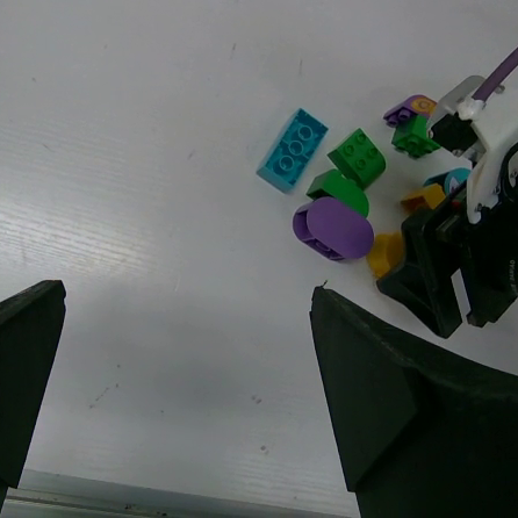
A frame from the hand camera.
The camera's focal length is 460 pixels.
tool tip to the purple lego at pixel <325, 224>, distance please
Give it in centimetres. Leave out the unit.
24.7
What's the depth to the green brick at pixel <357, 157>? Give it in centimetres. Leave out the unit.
39.5
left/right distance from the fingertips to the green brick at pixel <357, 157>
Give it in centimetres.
13.8 to the right
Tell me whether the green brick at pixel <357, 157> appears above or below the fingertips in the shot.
above
